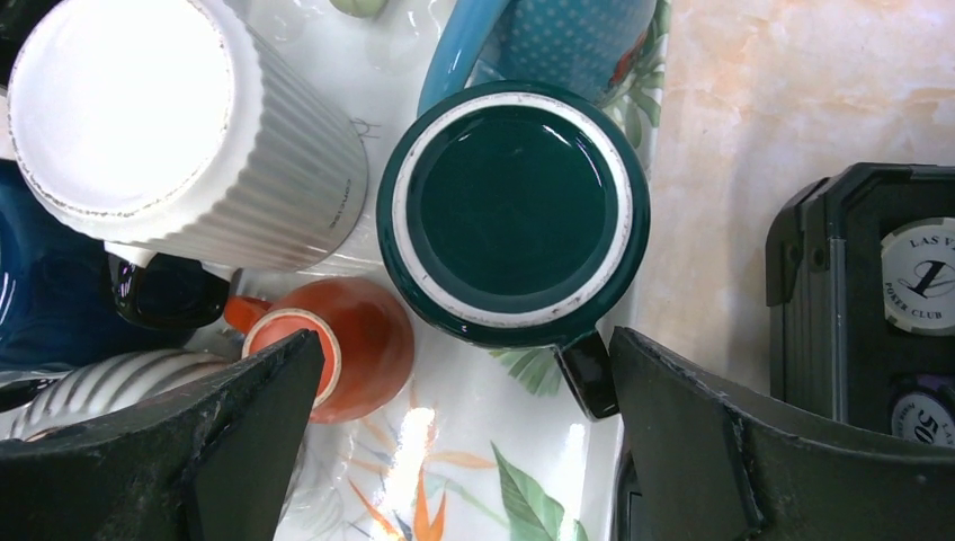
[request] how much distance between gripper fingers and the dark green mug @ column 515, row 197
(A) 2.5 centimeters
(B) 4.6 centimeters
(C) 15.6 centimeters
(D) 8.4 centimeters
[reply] B
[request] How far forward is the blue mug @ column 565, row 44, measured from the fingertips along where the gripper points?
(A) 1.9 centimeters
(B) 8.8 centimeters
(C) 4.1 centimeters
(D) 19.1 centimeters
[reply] B
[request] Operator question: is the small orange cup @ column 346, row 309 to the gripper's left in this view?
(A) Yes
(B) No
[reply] A
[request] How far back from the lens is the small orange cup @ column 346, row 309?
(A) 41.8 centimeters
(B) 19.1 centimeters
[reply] B
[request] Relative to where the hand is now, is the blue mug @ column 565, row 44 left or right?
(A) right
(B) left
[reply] A
